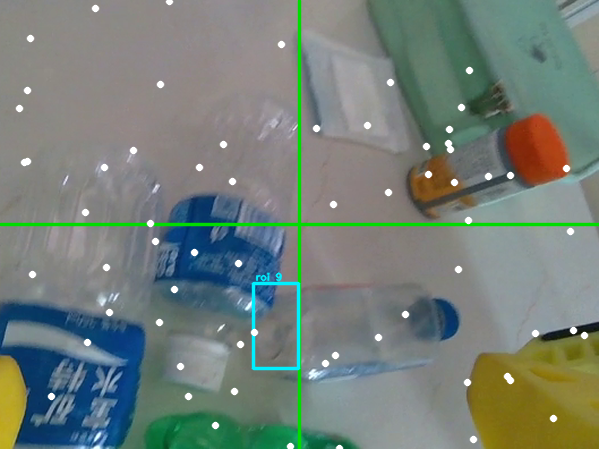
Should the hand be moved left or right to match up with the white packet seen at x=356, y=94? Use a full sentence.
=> Relative to the end effector, the white packet seen at x=356, y=94 falls on the right.
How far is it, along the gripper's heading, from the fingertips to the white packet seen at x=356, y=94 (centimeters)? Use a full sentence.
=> The white packet seen at x=356, y=94 lies ahead of the gripper tips, along the gripper axis, by 32.7 cm.
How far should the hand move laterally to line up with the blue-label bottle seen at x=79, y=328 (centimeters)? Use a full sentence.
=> The sideways correction needed to align the end effector with the blue-label bottle seen at x=79, y=328 is 5.9 cm to the left.
